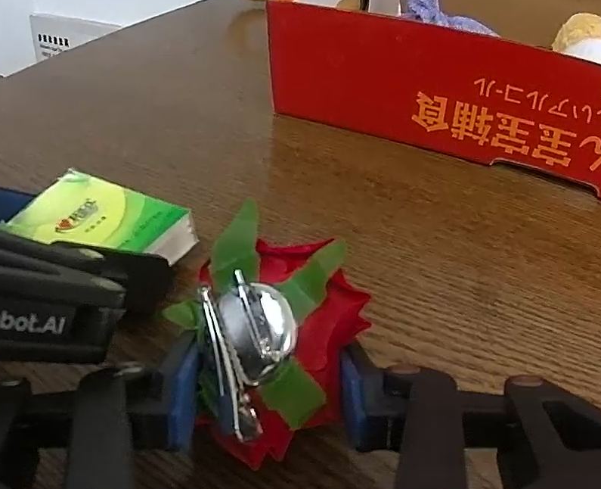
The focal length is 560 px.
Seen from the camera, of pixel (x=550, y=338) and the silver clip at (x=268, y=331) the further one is pixel (x=550, y=338).
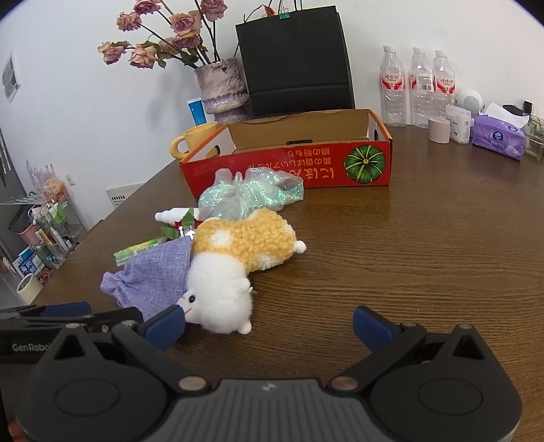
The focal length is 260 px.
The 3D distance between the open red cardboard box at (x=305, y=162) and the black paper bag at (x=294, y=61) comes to 0.338 meters.
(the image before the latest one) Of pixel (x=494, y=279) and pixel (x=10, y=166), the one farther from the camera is pixel (x=10, y=166).
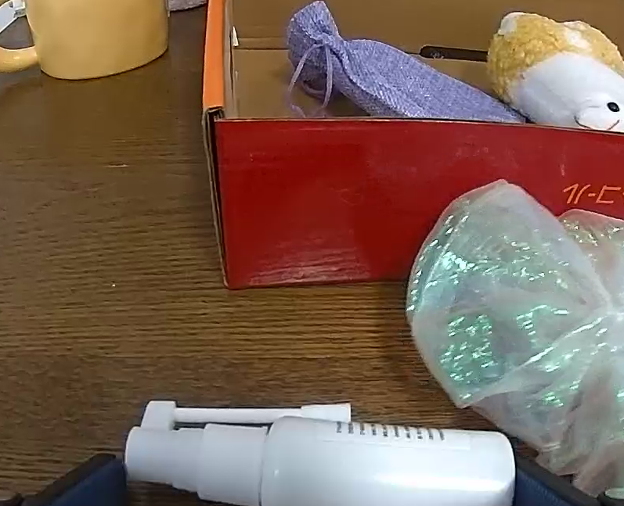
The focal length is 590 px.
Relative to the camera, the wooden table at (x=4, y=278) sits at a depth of 0.210 meters.
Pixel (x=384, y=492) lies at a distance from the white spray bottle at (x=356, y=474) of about 0.007 meters.
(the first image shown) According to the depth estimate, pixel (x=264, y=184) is 0.267 meters from the camera.
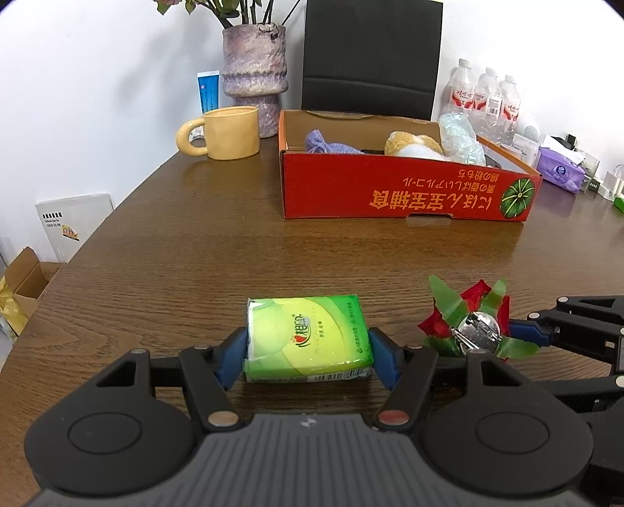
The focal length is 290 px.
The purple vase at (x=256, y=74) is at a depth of 0.451 meters.
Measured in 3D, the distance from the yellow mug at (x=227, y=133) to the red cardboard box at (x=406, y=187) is 0.294 meters.
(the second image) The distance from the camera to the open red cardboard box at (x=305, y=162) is 0.362 meters.
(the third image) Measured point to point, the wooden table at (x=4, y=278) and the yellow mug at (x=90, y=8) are 0.194 meters apart.
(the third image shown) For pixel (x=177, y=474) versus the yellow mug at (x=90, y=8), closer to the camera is pixel (x=177, y=474).
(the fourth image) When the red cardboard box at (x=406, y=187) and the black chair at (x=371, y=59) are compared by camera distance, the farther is the black chair.
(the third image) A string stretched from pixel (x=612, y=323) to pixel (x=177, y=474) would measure 0.119 meters.
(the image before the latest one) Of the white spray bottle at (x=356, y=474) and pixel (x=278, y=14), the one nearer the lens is the white spray bottle at (x=356, y=474).
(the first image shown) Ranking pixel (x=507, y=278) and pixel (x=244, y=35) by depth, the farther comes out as pixel (x=244, y=35).
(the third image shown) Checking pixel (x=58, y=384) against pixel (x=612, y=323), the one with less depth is pixel (x=612, y=323).
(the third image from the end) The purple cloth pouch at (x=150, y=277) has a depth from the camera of 0.243 meters.
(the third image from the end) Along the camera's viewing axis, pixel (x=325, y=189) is 0.377 meters out.
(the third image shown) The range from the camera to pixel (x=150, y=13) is 0.349 meters.
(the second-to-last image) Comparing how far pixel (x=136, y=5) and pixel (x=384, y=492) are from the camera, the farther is pixel (x=136, y=5).
